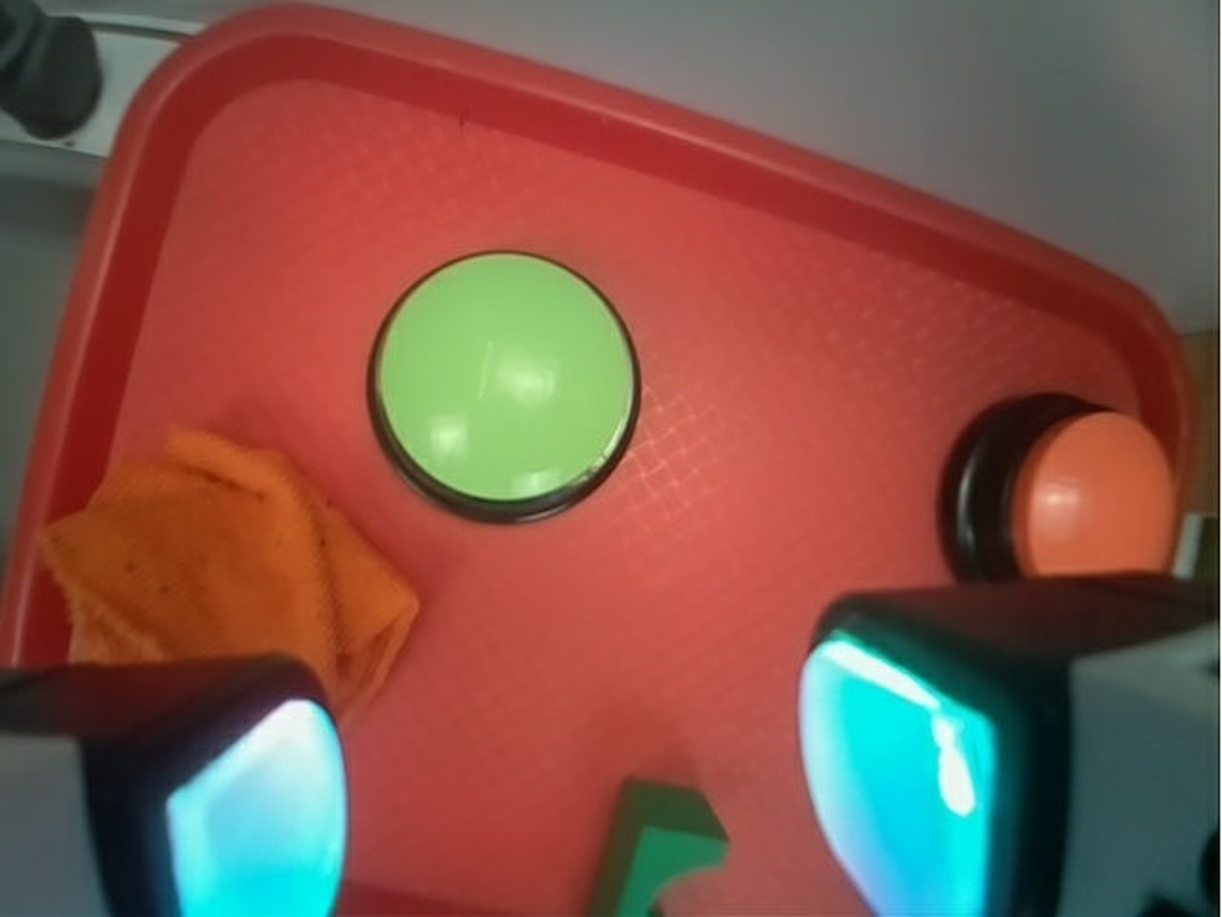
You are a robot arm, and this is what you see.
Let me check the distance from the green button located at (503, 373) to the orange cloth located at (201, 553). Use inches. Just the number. 3.9
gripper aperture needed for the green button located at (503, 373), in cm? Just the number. 7.7
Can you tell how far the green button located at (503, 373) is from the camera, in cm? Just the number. 17.8
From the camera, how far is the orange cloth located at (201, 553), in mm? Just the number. 171
